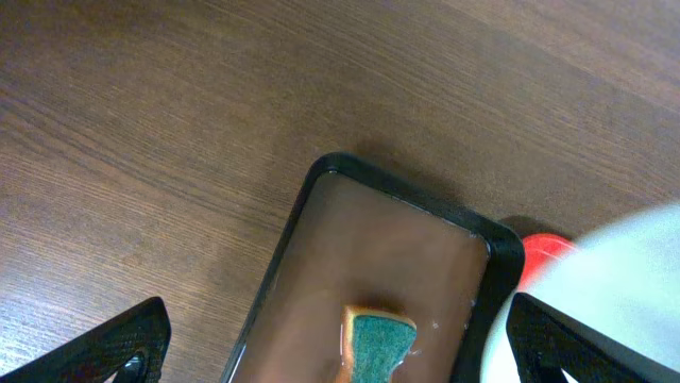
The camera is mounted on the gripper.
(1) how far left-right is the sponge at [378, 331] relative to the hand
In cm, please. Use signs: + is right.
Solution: 2.8
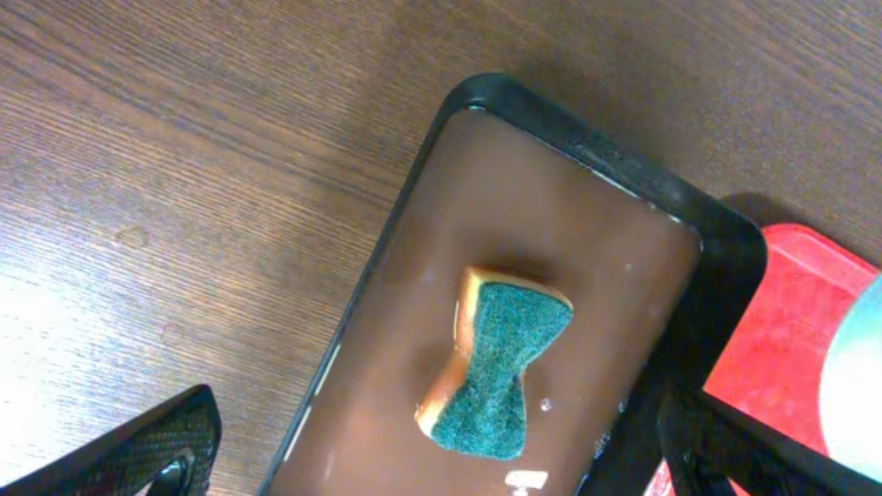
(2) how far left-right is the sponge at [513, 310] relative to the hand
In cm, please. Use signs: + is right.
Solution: 3.5
